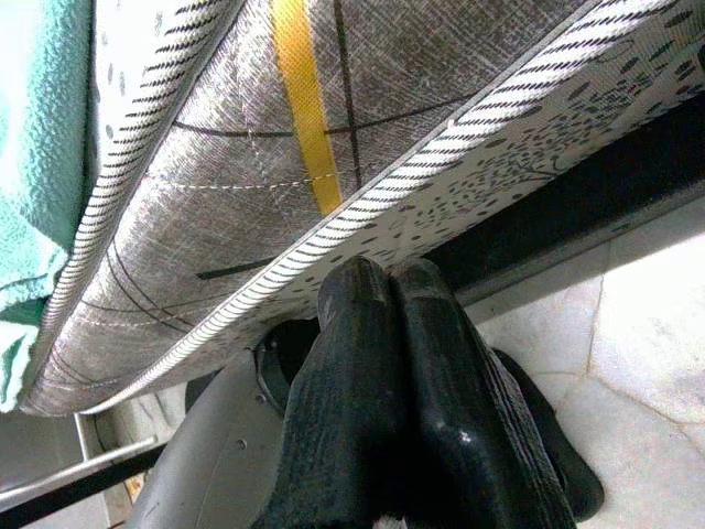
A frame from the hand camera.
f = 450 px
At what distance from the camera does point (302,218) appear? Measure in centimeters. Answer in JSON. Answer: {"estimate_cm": 16}
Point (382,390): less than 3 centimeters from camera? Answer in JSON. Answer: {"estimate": false}
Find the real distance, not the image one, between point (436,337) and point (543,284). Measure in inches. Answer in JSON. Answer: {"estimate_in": 20}
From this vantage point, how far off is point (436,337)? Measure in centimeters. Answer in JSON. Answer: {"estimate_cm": 7}
